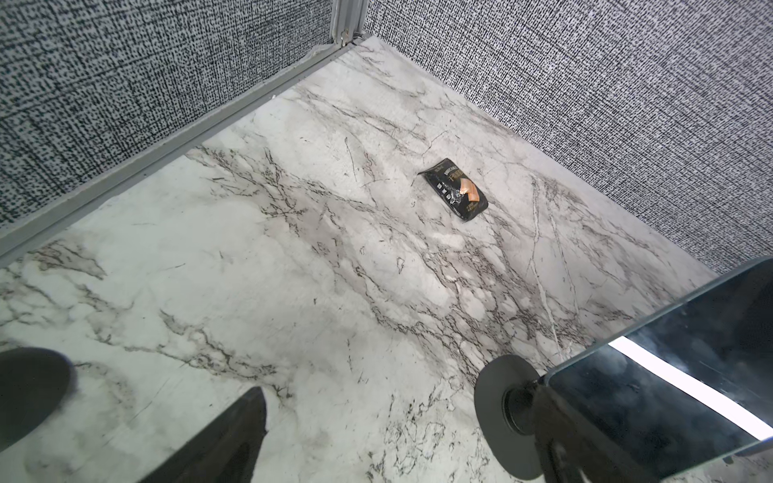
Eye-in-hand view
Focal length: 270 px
Using a camera-centered coordinate system with x right, y down, z forward, where is the black snack packet, in centimetres? Answer: 5.5, -7.2, 30.4
